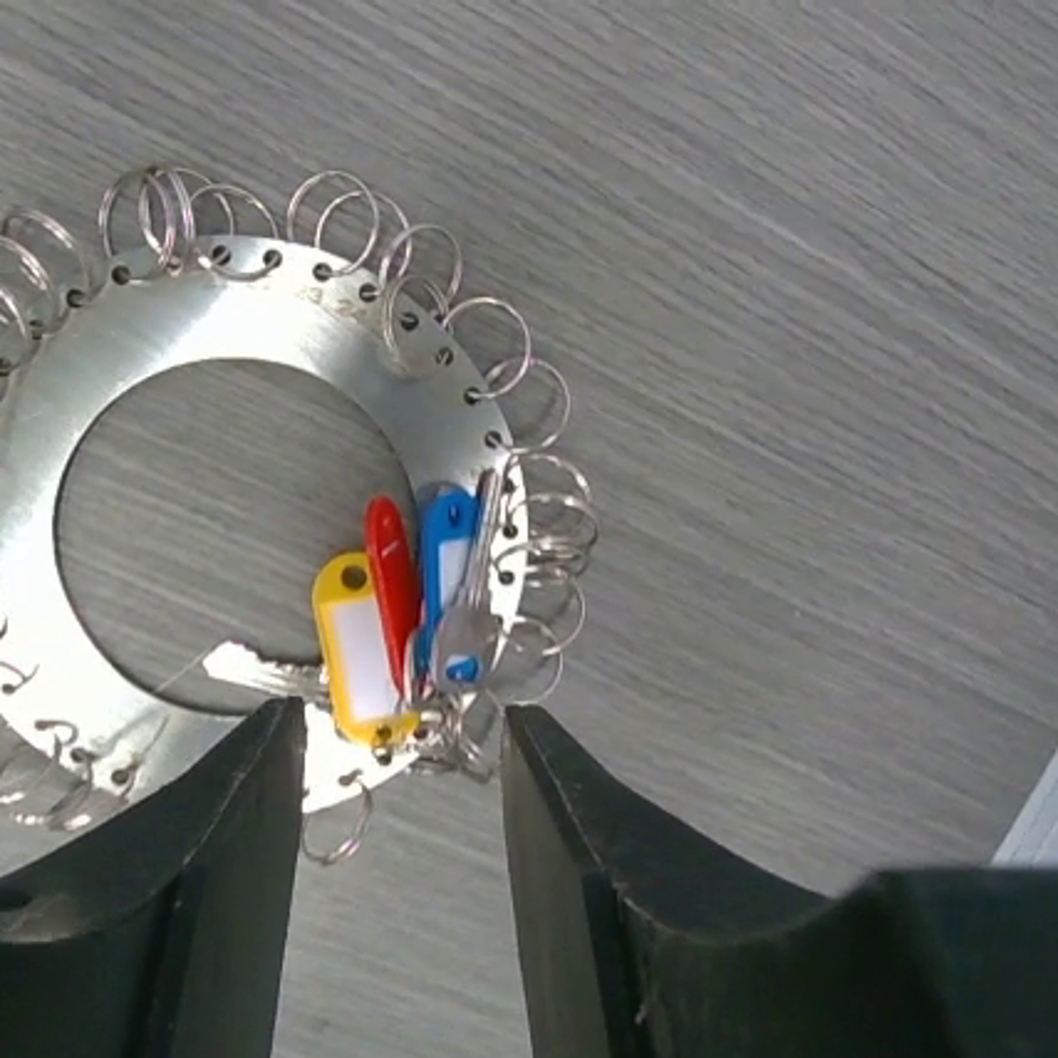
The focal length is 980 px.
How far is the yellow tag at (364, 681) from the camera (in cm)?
24.1
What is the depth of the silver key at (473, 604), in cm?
23.9
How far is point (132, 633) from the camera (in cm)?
23.5
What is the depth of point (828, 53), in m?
0.231
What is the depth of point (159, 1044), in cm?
6.4
